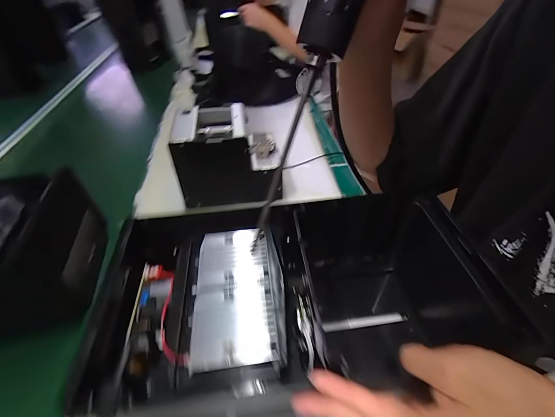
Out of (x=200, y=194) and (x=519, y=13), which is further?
(x=200, y=194)

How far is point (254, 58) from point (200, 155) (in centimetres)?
45.0

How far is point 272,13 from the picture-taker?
124.7 cm

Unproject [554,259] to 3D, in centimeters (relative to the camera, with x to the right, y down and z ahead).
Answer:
(20.2, 3.7, 21.2)

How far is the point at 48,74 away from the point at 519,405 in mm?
1762

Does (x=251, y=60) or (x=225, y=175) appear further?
(x=251, y=60)

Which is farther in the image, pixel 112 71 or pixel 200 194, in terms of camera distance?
pixel 112 71

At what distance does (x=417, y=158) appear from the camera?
325mm

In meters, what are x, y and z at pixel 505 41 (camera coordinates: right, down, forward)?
(0.181, -0.133, 0.230)

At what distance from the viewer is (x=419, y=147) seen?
1.044ft

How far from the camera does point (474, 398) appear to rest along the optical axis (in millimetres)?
173

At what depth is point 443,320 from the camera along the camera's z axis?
35.0cm

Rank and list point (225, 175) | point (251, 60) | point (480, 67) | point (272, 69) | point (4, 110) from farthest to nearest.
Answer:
1. point (4, 110)
2. point (272, 69)
3. point (251, 60)
4. point (225, 175)
5. point (480, 67)

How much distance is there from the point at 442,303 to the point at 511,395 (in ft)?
0.724

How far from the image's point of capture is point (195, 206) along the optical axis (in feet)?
1.741

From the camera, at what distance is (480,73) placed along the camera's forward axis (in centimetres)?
25.0

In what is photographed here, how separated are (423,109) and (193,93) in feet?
2.489

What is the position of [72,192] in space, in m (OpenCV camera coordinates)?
(-0.318, -0.025, 0.449)

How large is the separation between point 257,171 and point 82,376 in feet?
1.190

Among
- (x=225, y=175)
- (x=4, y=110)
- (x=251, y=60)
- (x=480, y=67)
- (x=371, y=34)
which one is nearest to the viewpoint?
(x=371, y=34)

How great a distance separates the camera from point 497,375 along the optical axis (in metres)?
0.182

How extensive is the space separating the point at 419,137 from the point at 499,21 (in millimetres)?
113

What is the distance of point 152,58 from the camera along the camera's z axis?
1216 millimetres
